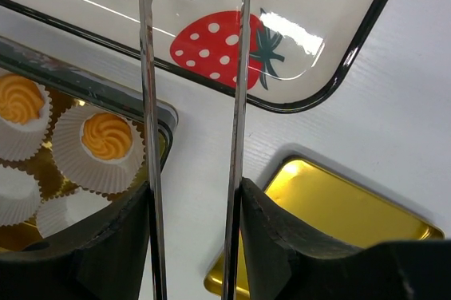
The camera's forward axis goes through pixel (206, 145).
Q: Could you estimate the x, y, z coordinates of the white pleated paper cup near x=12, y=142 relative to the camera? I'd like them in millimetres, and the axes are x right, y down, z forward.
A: -163, -2, 262
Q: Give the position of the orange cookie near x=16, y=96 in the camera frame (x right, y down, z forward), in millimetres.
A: -152, -39, 250
